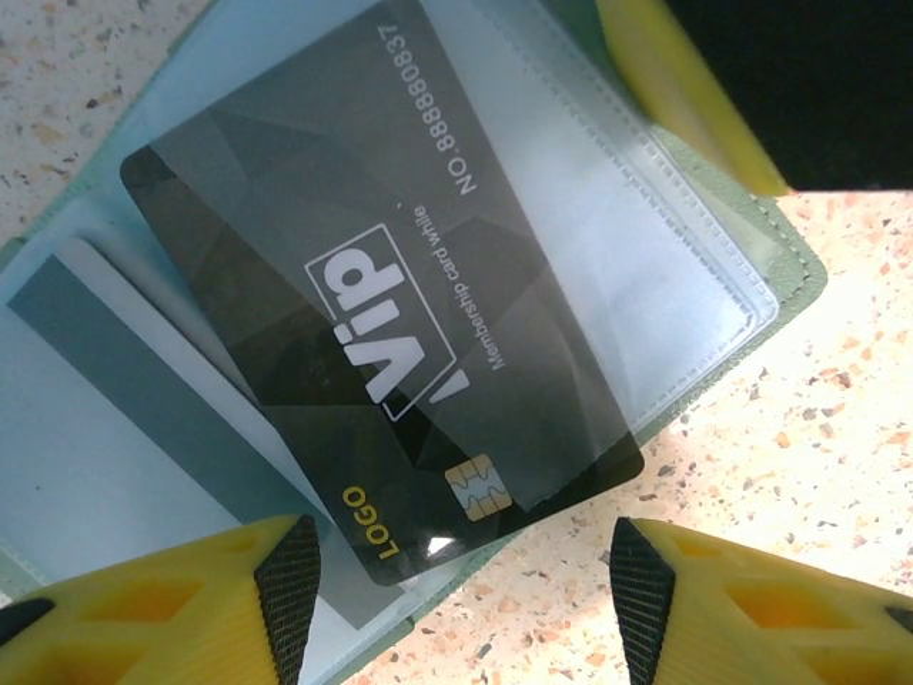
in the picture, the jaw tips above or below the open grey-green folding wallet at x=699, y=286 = below
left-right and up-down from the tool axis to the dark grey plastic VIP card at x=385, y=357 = left by 0.013 m; up by 0.028 m
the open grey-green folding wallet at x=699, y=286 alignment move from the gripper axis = right by 0.038 m; up by 0.040 m
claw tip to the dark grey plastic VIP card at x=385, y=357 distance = 0.034 m
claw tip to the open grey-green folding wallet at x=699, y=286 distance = 0.058 m
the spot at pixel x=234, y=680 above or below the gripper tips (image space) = below
